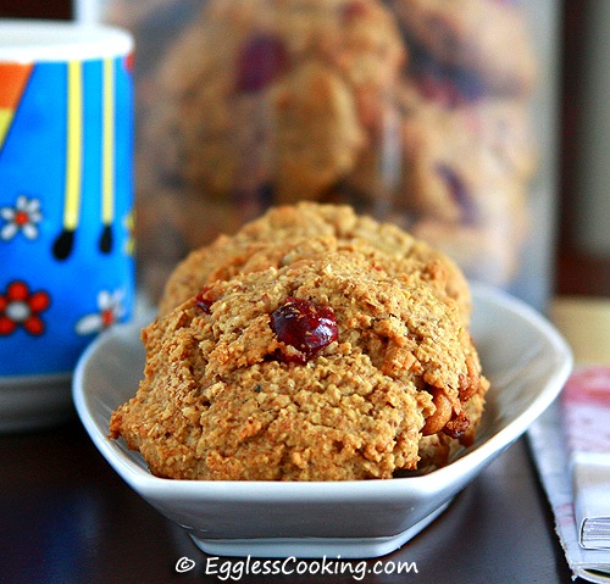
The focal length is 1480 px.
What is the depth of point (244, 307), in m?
0.311
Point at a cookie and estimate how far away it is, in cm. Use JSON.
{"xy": [304, 377], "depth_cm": 29.7}
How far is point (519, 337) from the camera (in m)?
0.381
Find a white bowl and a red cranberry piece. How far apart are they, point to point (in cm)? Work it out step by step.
White bowl: pixel (333, 505), depth ≈ 28.2 cm
Red cranberry piece: pixel (304, 327), depth ≈ 30.0 cm
Gap across the image ≈ 3.4 cm
Depth gap = 30.0 − 28.2 = 1.8 cm
Straight-line distance = √(gap across the image² + depth gap²) = √(3.4² + 1.8²) = 3.8 cm
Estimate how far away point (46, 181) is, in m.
0.361
